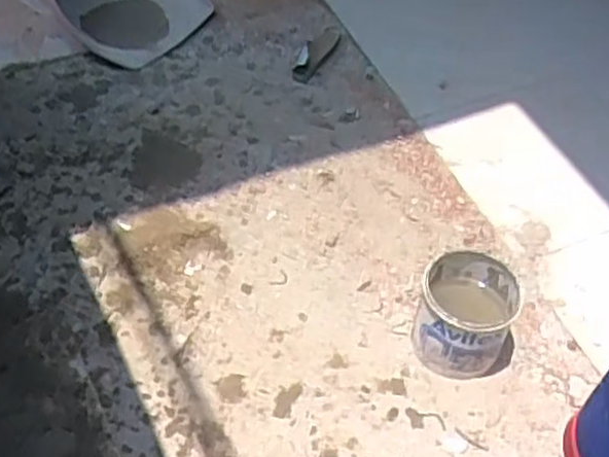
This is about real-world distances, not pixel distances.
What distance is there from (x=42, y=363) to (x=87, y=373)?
0.275 feet

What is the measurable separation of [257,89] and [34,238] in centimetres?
70.6

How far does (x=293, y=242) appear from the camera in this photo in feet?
5.583

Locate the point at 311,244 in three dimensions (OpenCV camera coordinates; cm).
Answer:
(1.5, 3.5, 170.7)

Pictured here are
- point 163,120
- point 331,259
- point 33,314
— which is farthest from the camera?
point 163,120

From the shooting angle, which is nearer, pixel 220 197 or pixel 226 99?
pixel 220 197

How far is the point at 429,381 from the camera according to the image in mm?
1481

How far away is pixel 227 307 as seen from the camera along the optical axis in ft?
5.153

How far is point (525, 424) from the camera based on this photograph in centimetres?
143.4

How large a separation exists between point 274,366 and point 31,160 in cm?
76.5

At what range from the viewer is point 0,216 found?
167.4 cm

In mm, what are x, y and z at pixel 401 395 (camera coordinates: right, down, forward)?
(182, 314, 1457)

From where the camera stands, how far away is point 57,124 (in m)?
1.861

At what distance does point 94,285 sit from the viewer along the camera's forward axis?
1.574m

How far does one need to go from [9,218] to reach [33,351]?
362 millimetres

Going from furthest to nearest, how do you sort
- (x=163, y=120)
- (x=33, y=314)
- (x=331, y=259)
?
(x=163, y=120), (x=331, y=259), (x=33, y=314)

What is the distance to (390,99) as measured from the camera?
6.765 feet

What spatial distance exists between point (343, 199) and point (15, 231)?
2.389 feet

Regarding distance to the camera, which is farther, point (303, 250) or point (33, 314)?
point (303, 250)

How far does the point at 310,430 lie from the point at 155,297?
421 millimetres

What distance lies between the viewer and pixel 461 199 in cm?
183.3

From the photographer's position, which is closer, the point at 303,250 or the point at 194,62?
the point at 303,250

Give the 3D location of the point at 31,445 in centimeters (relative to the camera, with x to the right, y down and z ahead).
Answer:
(-46.4, 36.8, 131.2)
